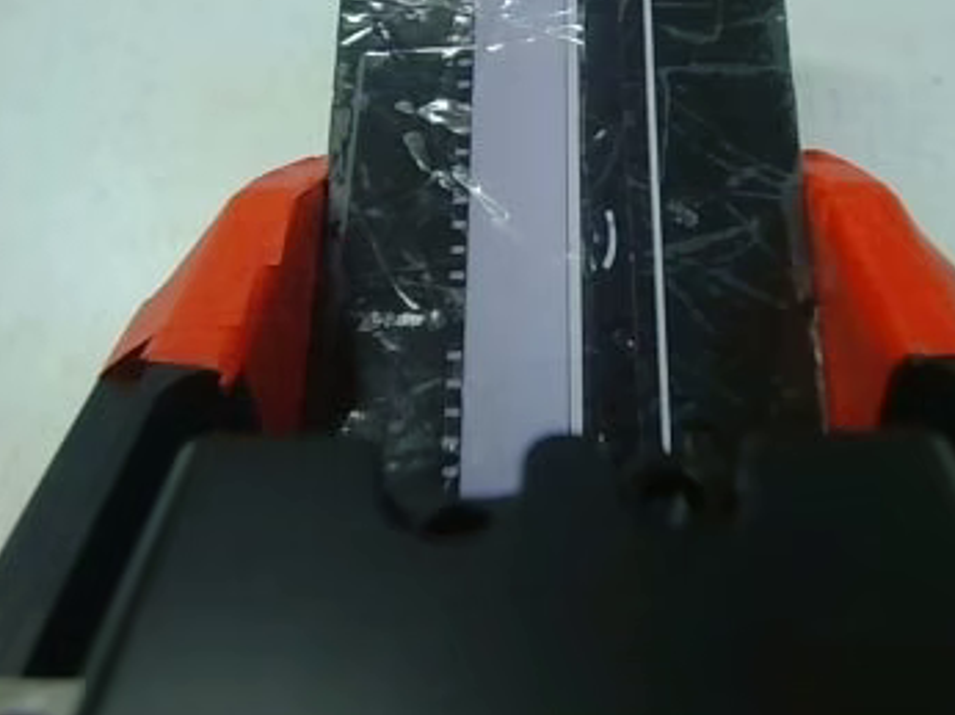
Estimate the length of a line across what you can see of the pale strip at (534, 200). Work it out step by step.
Real span ≈ 1.4 cm
Edges: (470, 200), (581, 200)
Apparent span = 581 − 470 = 111 px
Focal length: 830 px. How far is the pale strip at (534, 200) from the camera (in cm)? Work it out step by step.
Depth = focal length × real span ÷ apparent span = 830 × 1.4 ÷ 111 = 10.5 cm
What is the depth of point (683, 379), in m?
0.095
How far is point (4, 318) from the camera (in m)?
0.127
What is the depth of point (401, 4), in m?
0.117
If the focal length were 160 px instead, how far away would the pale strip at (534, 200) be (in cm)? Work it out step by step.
Depth = focal length × real span ÷ apparent span = 160 × 1.4 ÷ 111 = 2.0 cm
